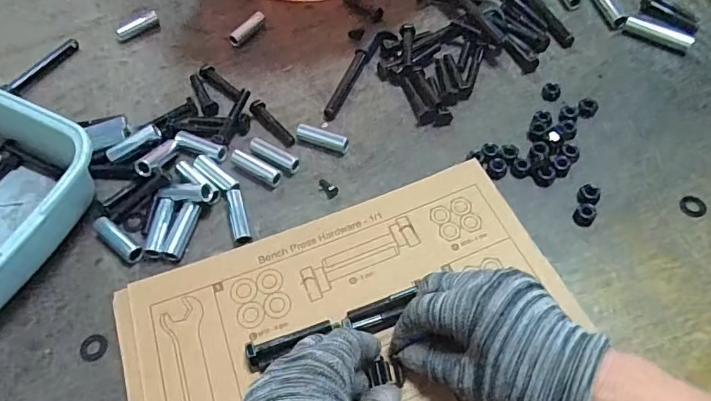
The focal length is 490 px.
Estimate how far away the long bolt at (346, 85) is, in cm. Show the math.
Edges: (365, 50), (325, 121)
Physical size ≈ 8.2 cm
Apparent size = √((365 − 325)² + (121 − 50)²) = 81 px
Distance from the camera = focal length × physical size / apparent size = 490 × 8.2 / 81 = 49.6 cm
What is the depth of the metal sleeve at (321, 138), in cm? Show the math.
Edges: (295, 130), (348, 146)
Physical size ≈ 5.1 cm
Apparent size = √((348 − 295)² + (146 − 130)²) = 55 px
Distance from the camera = focal length × physical size / apparent size = 490 × 5.1 / 55 = 45.4 cm
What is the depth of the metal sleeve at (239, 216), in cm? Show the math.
Edges: (231, 189), (243, 244)
Physical size ≈ 4.7 cm
Apparent size = √((243 − 231)² + (244 − 189)²) = 56 px
Distance from the camera = focal length × physical size / apparent size = 490 × 4.7 / 56 = 41.1 cm
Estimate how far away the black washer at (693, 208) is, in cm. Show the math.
Edges: (679, 206), (706, 206)
Physical size ≈ 2.2 cm
Apparent size = 706 − 679 = 27 px
Distance from the camera = focal length × physical size / apparent size = 490 × 2.2 / 27 = 39.9 cm
